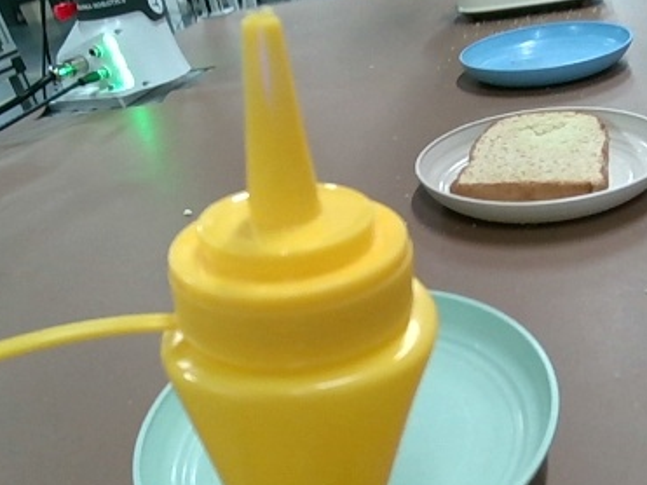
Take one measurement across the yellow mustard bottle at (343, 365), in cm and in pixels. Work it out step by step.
Actual size ≈ 3.8 cm
Edge pixels: (192, 419), (434, 334)
Size in pixels = √((434 − 192)² + (419 − 334)²) = 256 px
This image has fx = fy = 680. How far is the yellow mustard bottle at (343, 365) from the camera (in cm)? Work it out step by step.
Depth = focal length × actual size ÷ size in pixels = 680 × 3.8 ÷ 256 = 10.1 cm
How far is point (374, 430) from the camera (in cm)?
10.0
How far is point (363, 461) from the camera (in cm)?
10.2
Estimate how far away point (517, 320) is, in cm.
39.6
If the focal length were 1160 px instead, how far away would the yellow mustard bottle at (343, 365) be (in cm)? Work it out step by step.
Depth = focal length × actual size ÷ size in pixels = 1160 × 3.8 ÷ 256 = 17.2 cm
